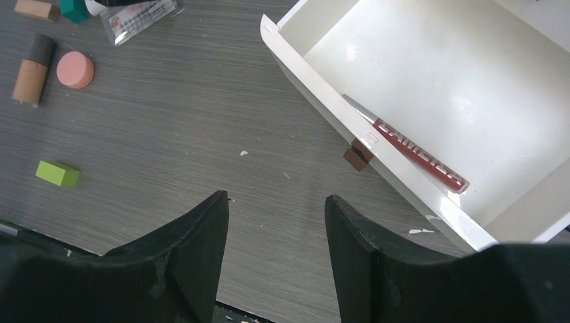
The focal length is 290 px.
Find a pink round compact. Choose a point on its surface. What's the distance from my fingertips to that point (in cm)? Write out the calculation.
Where the fingertips would meet: pixel (275, 200), depth ≈ 14.9 cm
Pink round compact: pixel (76, 68), depth ≈ 43.9 cm
Ahead = object depth - fingertip depth = 43.9 - 14.9 = 29.0 cm
Right of the fingertips ≈ -31.0 cm
Down from the fingertips ≈ -16.5 cm
Straight-line distance = √(ahead² + right² + down²) = √(29.0² + (-31.0)² + (-16.5)²) = 45.5 cm
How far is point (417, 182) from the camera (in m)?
0.196
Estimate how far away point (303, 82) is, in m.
0.224
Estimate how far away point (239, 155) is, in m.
0.384
